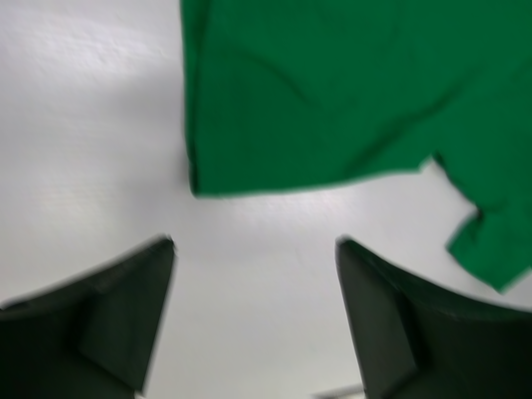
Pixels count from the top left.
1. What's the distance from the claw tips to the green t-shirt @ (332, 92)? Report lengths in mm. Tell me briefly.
Estimated at 150mm.
